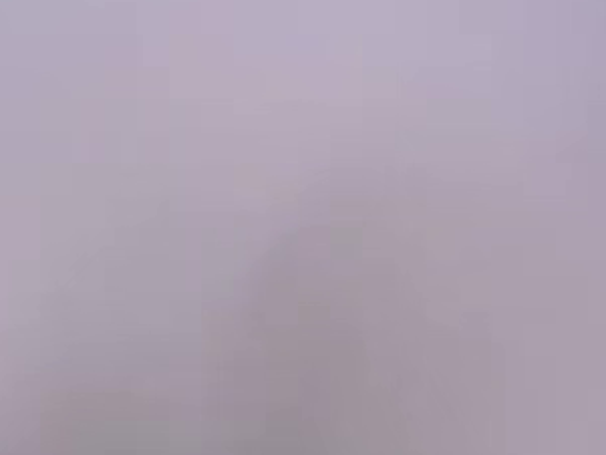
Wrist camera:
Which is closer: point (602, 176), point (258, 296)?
point (258, 296)
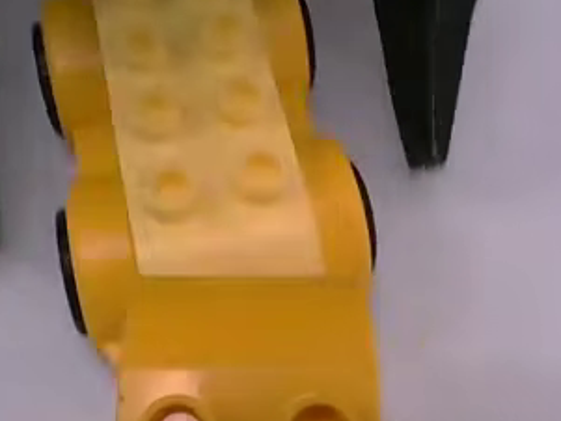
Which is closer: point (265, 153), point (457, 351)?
point (265, 153)
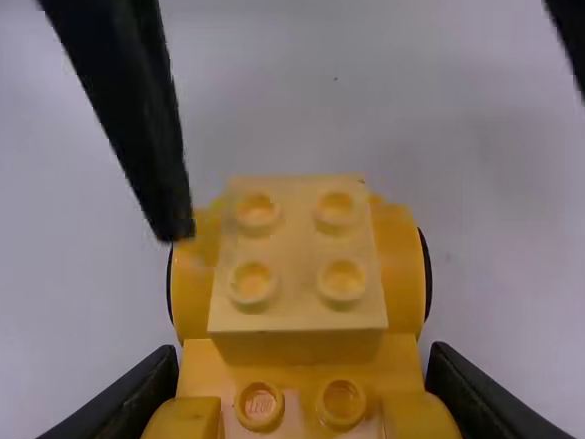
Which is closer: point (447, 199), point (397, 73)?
point (447, 199)
